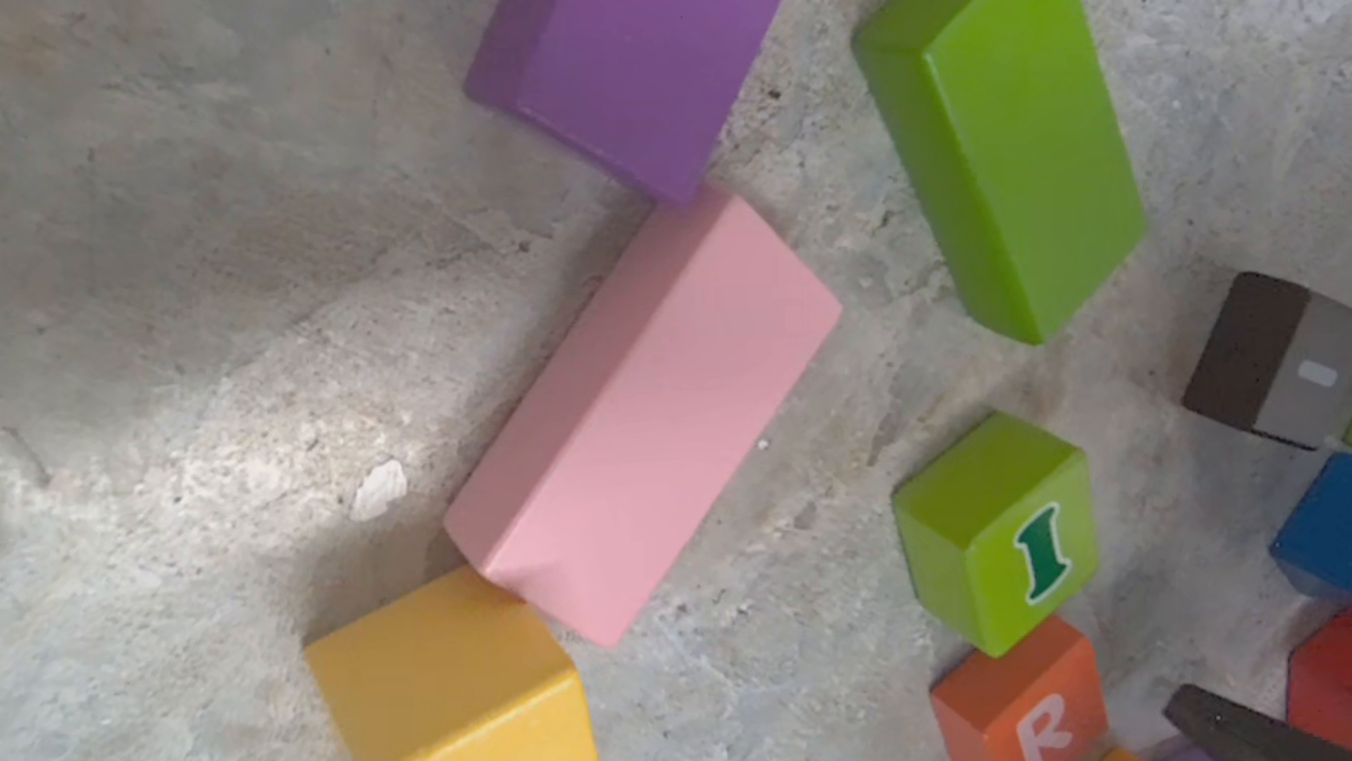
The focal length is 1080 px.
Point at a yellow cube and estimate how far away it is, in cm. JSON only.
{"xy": [455, 696], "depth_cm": 13.5}
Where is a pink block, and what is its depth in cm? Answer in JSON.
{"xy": [657, 396], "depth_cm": 14.6}
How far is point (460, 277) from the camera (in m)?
0.144
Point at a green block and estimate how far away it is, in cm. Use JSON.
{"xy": [977, 55], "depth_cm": 15.4}
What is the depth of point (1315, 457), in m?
0.259
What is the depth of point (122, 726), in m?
0.142
